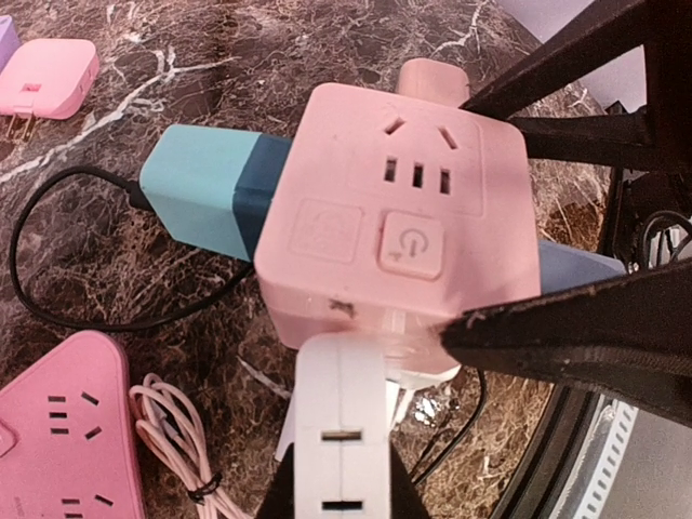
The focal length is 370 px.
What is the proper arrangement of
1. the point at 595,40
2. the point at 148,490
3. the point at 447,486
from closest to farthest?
the point at 595,40, the point at 148,490, the point at 447,486

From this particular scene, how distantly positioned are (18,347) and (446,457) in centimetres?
23.2

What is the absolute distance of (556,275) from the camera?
0.081m

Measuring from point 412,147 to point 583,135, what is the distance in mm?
56

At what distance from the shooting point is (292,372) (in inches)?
6.79

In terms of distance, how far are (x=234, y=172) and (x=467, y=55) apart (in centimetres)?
29.8

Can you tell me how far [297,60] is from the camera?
0.747ft

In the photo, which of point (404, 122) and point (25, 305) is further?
point (25, 305)

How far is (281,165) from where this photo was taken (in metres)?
0.095

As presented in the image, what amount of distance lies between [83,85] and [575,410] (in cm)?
39.4

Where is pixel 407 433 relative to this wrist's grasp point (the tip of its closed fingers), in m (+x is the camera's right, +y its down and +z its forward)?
(0.035, 0.037, 0.088)

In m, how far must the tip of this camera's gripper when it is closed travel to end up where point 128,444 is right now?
0.087

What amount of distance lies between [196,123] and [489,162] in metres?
0.170

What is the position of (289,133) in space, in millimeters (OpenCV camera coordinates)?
(-28, -75, 209)

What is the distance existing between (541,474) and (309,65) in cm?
32.1

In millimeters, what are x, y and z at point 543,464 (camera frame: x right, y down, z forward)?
(141, 139, 200)

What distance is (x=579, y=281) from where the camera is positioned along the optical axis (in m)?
0.082

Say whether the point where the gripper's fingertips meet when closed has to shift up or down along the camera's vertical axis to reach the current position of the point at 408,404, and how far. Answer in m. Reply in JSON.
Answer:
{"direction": "down", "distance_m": 0.022}

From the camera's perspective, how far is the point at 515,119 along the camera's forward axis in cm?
9.5

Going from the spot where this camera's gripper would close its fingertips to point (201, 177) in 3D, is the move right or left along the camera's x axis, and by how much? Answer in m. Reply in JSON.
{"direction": "left", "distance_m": 0.039}

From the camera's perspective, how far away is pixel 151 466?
0.138 meters

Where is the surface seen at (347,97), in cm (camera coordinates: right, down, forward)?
(0.3, -4.1, 8.8)

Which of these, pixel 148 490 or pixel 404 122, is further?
pixel 148 490

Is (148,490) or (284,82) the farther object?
(284,82)

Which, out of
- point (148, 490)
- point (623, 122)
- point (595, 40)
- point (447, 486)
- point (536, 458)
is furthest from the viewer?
point (536, 458)

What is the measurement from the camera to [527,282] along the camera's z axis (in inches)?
2.73

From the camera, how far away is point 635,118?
0.085 metres
